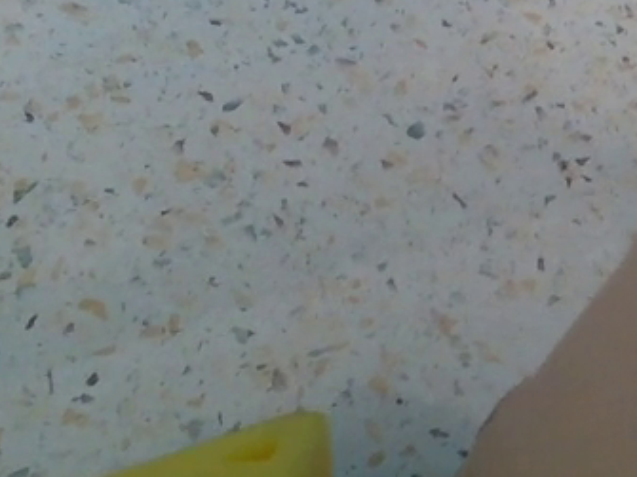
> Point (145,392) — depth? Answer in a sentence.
The depth is 110mm.
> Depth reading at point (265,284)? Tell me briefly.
Maybe 117mm.
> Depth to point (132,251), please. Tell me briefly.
116mm, roughly.
